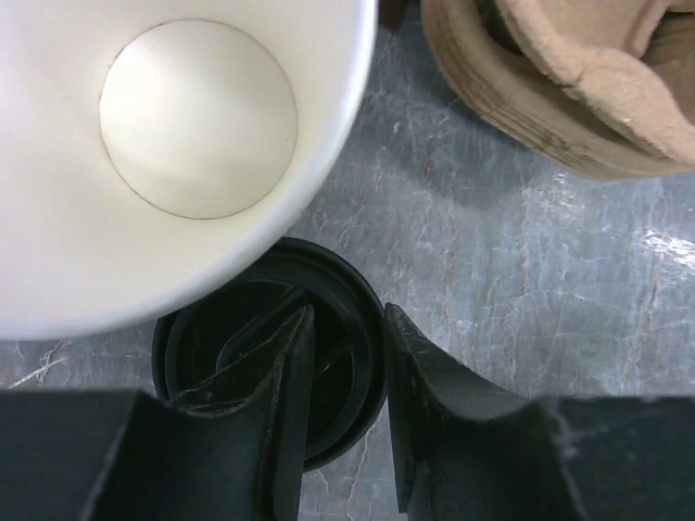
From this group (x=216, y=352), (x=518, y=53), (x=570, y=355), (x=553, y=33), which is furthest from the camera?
(x=570, y=355)

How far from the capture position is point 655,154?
0.101 metres

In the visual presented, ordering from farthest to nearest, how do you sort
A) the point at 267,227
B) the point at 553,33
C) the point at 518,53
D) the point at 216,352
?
the point at 216,352
the point at 518,53
the point at 553,33
the point at 267,227

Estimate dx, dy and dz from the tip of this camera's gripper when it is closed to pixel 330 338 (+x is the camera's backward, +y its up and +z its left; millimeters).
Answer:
(-5, -9, 7)

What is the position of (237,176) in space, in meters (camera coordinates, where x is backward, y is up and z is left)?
(-0.138, 0.028, 0.038)

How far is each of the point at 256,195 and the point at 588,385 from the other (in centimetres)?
16.7

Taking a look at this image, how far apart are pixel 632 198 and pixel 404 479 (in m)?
0.161

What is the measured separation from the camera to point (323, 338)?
15.4 cm

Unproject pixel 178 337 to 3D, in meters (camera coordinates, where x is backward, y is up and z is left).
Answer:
(-0.151, -0.027, 0.063)

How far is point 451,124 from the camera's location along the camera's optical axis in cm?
17.3

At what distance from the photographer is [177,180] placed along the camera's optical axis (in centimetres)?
13.6

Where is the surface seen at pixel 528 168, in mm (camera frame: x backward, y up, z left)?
(-178, 39, -73)

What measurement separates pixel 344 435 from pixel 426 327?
5.6cm

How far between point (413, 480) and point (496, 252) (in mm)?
121

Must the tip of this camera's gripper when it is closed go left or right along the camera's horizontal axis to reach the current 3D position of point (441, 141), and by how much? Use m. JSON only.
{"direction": "right", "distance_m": 0.037}

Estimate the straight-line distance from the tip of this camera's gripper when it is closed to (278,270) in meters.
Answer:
0.029

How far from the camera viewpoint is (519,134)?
0.427ft

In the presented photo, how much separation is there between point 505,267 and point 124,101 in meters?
0.155

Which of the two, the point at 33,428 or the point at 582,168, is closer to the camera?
the point at 33,428

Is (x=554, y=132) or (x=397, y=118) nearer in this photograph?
(x=554, y=132)

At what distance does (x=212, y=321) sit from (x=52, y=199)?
2.91 inches

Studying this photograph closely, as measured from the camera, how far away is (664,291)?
0.620 feet

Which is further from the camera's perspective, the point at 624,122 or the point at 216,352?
the point at 216,352

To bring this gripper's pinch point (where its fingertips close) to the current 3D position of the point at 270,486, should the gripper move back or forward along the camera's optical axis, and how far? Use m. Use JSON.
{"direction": "back", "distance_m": 0.079}

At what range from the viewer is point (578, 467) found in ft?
0.100

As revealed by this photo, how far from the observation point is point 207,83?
0.441 feet

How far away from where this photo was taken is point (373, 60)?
0.551 feet
